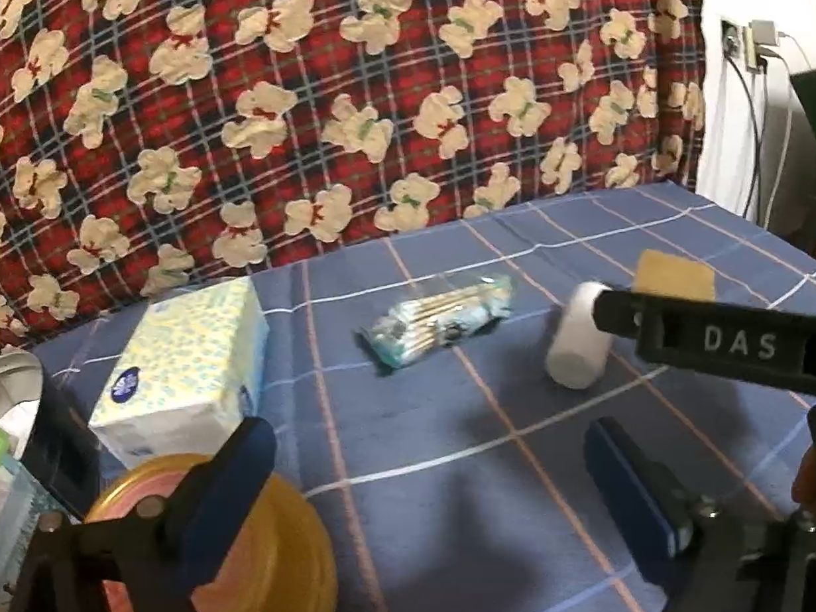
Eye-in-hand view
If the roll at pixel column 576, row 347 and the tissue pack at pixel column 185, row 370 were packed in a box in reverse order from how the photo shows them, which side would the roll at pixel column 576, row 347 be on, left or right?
Left

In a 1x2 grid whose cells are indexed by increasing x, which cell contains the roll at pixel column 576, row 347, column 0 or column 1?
Column 1

